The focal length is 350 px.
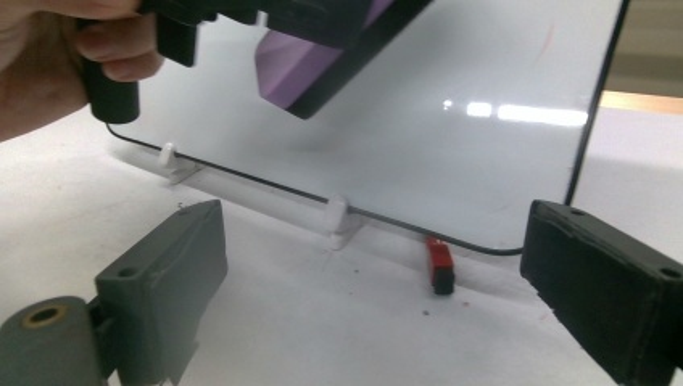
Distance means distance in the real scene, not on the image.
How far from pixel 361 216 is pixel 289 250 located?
0.052 m

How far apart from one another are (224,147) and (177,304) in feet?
0.691

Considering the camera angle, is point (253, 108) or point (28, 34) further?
point (253, 108)

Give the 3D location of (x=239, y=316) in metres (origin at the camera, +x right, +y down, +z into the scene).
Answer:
(-0.055, 0.067, 0.190)

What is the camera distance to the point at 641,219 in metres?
0.219

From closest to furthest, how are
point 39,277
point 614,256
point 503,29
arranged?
1. point 614,256
2. point 503,29
3. point 39,277

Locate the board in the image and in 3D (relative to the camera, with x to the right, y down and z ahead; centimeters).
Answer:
(467, 145), at (6.7, -2.5, 18.4)

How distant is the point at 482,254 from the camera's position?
0.207m

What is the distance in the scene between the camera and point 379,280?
20.0 centimetres

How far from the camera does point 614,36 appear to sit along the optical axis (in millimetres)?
160

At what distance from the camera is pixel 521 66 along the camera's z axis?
0.176 m

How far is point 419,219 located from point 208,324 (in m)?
0.127

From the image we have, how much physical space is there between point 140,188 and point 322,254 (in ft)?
0.610

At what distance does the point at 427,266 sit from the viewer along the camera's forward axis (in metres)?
0.205

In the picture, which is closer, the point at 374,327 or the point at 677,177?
the point at 374,327

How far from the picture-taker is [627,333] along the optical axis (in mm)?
65

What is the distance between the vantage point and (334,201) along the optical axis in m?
0.210

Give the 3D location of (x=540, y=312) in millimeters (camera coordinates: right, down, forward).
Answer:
(100, 60, 174)
